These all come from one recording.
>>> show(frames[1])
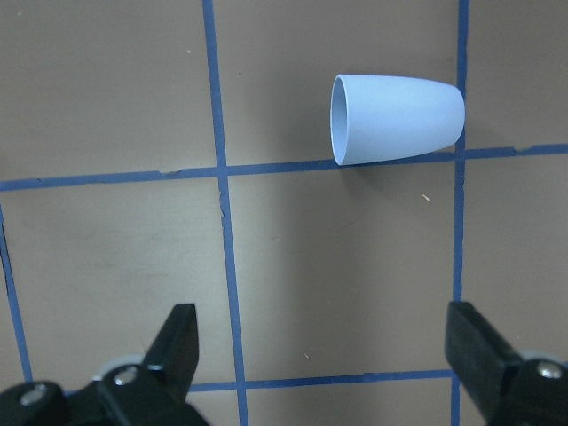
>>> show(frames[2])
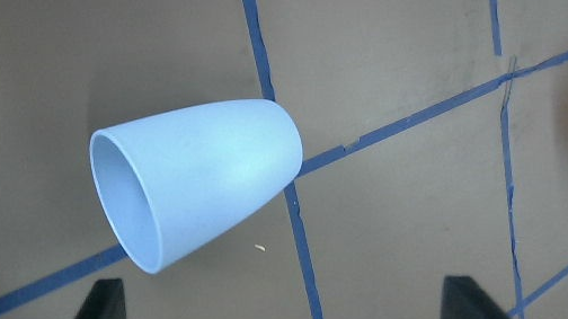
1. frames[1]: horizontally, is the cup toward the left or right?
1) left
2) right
2
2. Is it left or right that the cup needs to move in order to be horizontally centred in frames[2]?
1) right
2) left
1
